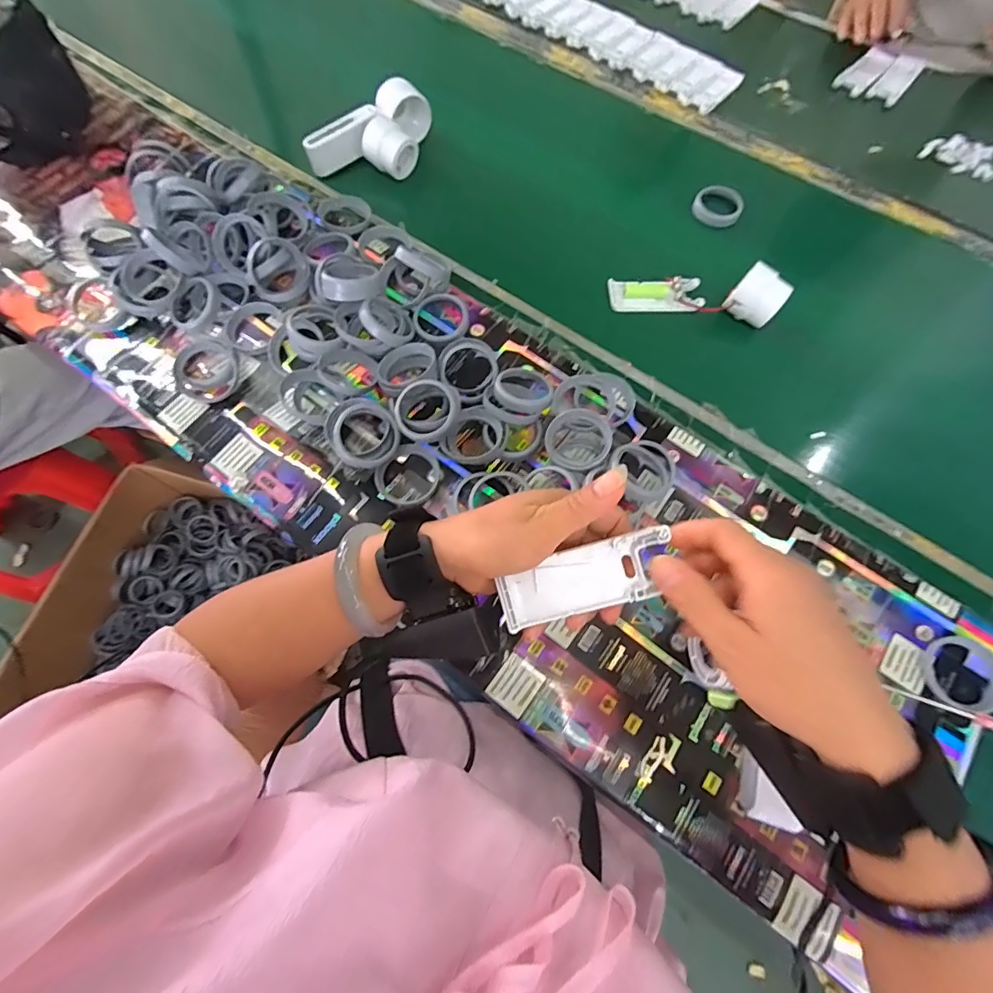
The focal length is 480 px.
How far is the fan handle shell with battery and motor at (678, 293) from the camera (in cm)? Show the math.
Edges: (610, 308), (793, 288)
Physical size ≈ 20.9 cm
Size in the image = √((793 - 610)² + (308 - 288)²) = 184 px
Depth = focal length · physical size / size in the image = 480 · 20.9 / 184 = 54.5 cm
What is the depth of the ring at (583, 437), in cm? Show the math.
Edges: (543, 441), (613, 441)
Physical size ≈ 6.4 cm
Size in the image = 613 - 543 = 70 px
Depth = focal length · physical size / size in the image = 480 · 6.4 / 70 = 43.9 cm
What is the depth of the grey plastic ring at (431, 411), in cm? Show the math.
Edges: (392, 409), (461, 409)
Physical size ≈ 6.5 cm
Size in the image = 461 - 392 = 69 px
Depth = focal length · physical size / size in the image = 480 · 6.5 / 69 = 45.2 cm
